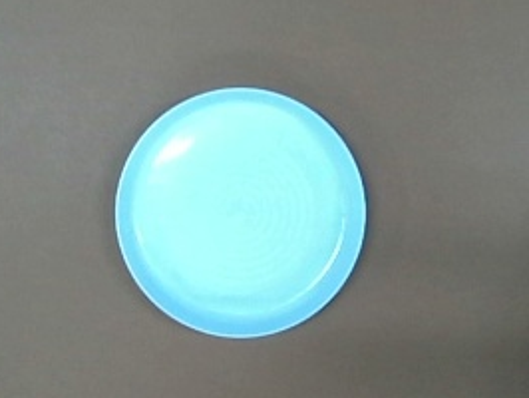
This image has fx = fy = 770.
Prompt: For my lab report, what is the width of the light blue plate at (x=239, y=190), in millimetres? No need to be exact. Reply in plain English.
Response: Measured across, the light blue plate at (x=239, y=190) comes to 185 mm.

